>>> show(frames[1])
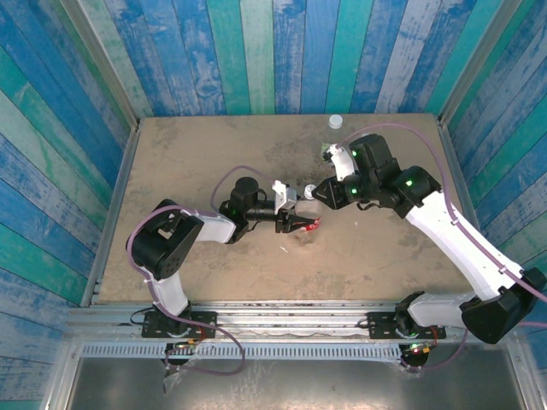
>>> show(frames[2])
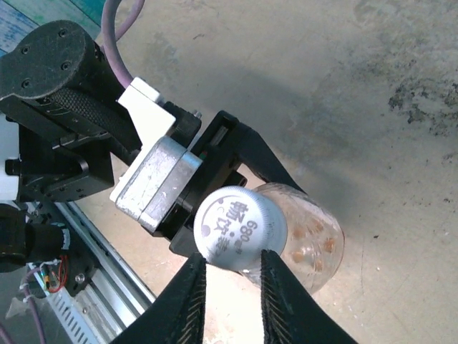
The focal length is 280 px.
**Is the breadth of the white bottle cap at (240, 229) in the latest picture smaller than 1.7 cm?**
no

